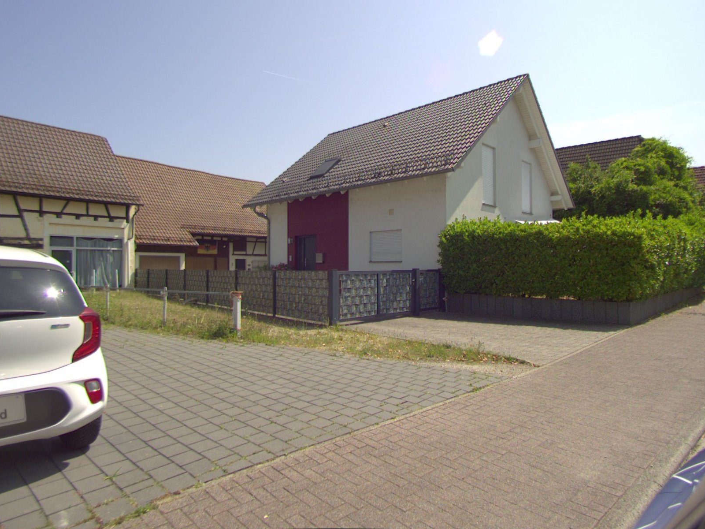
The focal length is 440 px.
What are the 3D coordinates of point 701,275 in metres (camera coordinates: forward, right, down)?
(16.09, 12.42, 0.37)

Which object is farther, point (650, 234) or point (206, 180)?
point (206, 180)

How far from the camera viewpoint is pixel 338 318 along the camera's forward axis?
10.2 m

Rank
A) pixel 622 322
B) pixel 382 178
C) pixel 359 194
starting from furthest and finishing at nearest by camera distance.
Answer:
1. pixel 359 194
2. pixel 382 178
3. pixel 622 322

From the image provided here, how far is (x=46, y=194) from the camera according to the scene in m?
19.0

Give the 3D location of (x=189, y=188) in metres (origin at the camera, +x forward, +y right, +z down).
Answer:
(30.79, -11.65, -5.26)

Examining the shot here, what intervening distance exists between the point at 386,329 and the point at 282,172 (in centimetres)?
1449

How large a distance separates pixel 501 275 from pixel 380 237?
4.85 metres

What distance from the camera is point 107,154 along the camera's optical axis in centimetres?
2403

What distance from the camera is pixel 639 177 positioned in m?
23.6

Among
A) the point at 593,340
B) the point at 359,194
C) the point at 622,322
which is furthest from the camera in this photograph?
the point at 359,194

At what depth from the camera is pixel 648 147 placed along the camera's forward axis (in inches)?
1052

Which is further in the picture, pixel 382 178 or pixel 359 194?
pixel 359 194

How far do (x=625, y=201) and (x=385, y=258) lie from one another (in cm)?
1426

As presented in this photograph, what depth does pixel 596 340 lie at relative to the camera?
8.27 m

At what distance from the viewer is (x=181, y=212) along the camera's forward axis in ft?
91.9

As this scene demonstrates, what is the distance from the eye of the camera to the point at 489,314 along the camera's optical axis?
1270 centimetres

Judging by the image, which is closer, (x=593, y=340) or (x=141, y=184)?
(x=593, y=340)

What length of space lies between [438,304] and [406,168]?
442 centimetres

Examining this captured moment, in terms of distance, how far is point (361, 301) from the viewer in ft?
36.5

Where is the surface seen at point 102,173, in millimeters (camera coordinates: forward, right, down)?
(22626, -13286, -4619)

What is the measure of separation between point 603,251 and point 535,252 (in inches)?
62.5

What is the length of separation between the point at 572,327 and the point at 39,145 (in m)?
24.5
